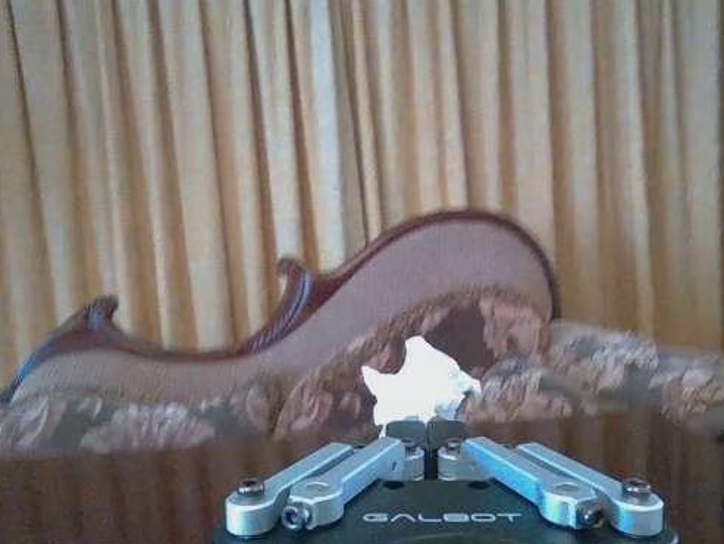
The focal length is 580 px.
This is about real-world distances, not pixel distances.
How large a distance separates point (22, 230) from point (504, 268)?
6.010ft

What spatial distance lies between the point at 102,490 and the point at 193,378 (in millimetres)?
1265

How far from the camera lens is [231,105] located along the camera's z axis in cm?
224.6

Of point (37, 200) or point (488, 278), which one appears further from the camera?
point (37, 200)

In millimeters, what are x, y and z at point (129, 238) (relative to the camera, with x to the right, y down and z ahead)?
(-887, -124, 2262)

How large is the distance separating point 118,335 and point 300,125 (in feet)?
3.326

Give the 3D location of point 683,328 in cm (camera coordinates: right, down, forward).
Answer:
(132.6, 23.3, 227.7)

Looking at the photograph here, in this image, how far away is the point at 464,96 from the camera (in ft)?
7.409

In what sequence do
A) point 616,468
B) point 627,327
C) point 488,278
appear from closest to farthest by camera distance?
point 616,468
point 488,278
point 627,327

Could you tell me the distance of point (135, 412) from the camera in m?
1.520

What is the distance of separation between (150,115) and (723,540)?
2300mm

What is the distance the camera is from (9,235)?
228.4 centimetres

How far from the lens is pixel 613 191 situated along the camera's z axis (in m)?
2.273

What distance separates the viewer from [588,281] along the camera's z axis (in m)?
2.276

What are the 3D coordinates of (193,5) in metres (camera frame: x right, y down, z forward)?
(-0.629, -0.999, 2.229)

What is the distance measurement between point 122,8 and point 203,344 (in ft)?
4.285

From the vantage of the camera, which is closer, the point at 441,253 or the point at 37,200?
the point at 441,253

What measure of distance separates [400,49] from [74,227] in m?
1.437

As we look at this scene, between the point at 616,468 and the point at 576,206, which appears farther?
the point at 576,206

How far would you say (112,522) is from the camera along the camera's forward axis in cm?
40.6

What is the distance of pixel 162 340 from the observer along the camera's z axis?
2.281m

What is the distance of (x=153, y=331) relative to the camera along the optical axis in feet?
7.503

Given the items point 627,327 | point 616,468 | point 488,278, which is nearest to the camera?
point 616,468
